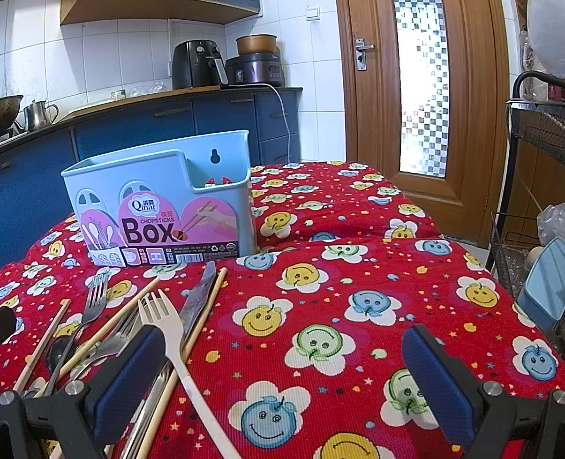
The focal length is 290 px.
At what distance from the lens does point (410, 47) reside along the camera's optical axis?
44.07 inches

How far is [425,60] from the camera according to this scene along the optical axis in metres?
1.110

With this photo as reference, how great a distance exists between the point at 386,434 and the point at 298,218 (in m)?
0.248

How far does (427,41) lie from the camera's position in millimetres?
1055

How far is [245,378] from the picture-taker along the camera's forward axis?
0.138 metres

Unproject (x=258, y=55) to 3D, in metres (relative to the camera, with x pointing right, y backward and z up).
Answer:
(-0.126, -1.330, 0.933)

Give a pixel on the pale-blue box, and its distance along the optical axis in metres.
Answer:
(159, 206), 0.234 metres

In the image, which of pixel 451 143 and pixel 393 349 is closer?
pixel 393 349

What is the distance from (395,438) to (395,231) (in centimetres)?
23.8

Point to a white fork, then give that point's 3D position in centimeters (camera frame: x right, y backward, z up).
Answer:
(173, 337), at (-6.5, -15.4, -6.3)

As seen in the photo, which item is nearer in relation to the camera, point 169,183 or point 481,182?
point 169,183

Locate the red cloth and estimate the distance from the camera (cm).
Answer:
(328, 276), 22.0 cm

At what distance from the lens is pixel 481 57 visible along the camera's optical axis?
936 millimetres

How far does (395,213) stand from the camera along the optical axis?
32.0 cm

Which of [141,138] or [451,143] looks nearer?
[141,138]

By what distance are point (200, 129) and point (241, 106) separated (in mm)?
262

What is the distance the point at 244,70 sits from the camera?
4.489ft

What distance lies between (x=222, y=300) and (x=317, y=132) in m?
1.541

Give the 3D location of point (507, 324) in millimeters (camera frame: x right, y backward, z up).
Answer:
(152, -142, -61)

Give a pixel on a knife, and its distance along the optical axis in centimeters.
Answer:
[197, 299], 19.8 centimeters

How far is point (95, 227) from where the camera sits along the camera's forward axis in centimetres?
24.3
